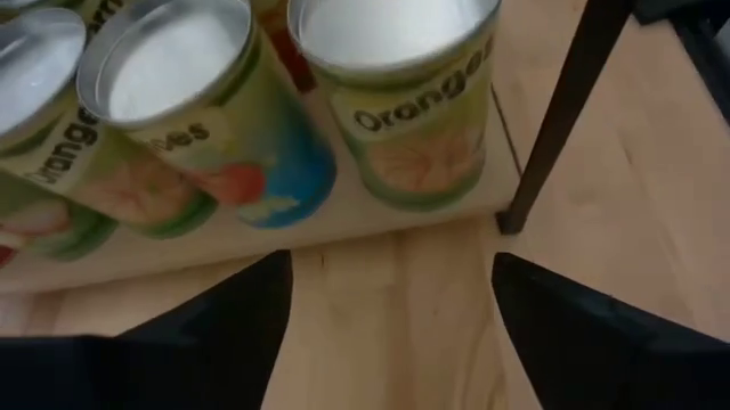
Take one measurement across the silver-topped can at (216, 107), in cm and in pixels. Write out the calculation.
True size ≈ 5.9 cm
Edges: (175, 166), (266, 38)
Apparent size = sqrt((266 - 175)^2 + (166 - 38)^2) = 157 px
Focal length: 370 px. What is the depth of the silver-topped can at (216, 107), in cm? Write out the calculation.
Distance from the camera = focal length * true size / apparent size = 370 * 5.9 / 157 = 13.9 cm
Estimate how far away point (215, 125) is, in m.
0.126
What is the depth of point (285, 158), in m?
0.161
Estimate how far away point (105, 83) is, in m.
0.138
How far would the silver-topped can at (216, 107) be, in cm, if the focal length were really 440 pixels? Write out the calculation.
Distance from the camera = focal length * true size / apparent size = 440 * 5.9 / 157 = 16.5 cm
